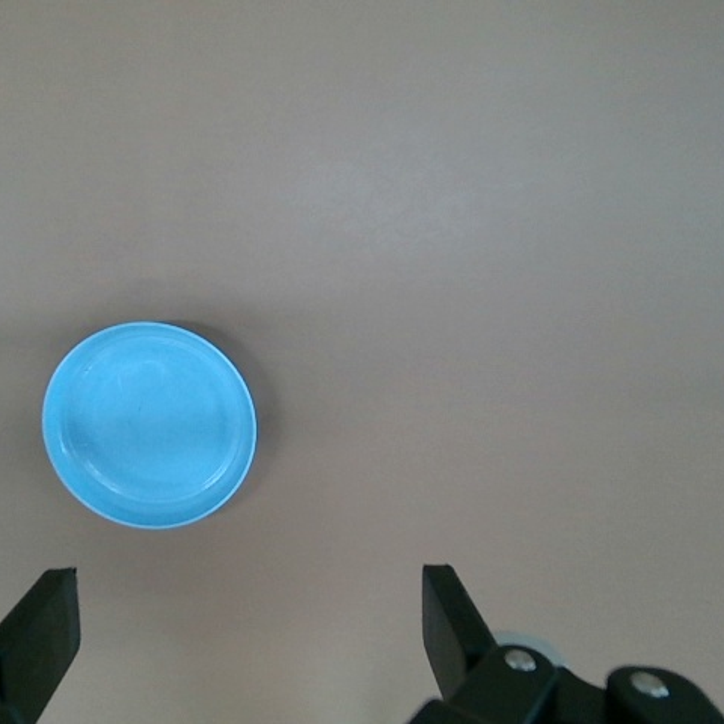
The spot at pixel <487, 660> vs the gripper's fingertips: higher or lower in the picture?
lower
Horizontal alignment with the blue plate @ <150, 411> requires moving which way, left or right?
left
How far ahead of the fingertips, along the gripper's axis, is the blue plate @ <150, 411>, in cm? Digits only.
39.0
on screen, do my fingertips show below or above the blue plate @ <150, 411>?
below
